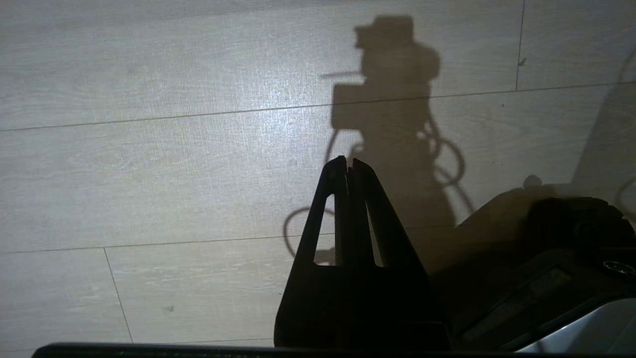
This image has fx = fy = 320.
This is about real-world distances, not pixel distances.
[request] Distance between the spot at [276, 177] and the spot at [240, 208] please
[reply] 7.5 centimeters
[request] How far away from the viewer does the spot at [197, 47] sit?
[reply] 42.8 centimeters
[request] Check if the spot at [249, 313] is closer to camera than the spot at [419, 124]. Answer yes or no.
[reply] no
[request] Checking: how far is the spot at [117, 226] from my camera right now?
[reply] 50.9 centimeters
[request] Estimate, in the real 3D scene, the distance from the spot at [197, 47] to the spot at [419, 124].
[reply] 31.9 centimeters
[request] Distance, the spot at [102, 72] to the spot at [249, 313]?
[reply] 43.1 centimeters
